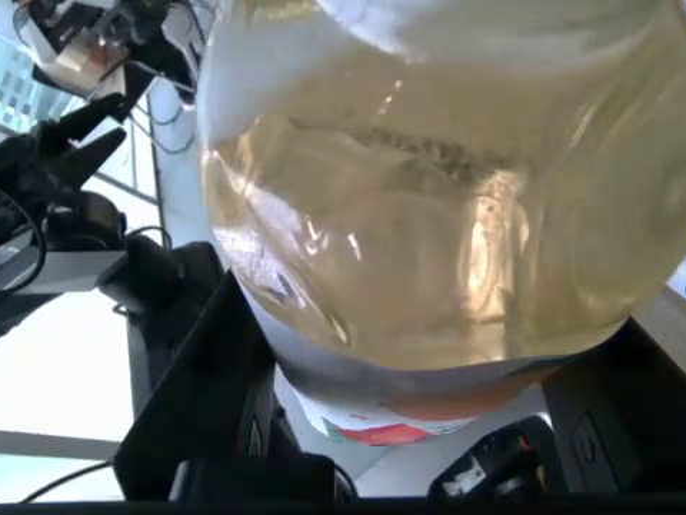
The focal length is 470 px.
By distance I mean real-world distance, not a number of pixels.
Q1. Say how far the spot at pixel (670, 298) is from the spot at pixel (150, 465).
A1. approx. 15.8 in

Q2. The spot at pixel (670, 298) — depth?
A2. approx. 13.9 in

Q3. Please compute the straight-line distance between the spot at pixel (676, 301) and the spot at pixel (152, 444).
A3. approx. 15.7 in

